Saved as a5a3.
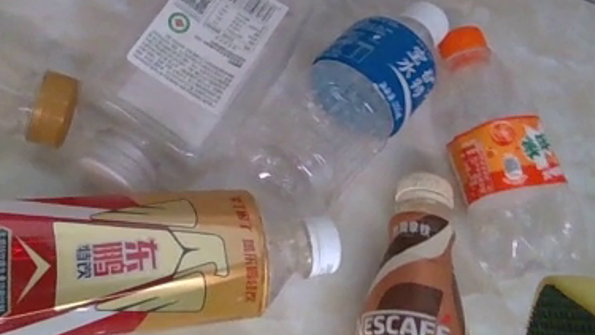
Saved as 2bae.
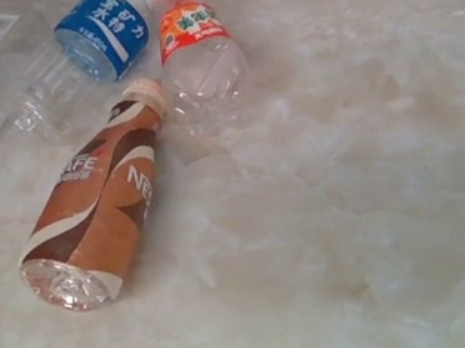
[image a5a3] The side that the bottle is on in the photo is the right.
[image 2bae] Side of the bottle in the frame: left.
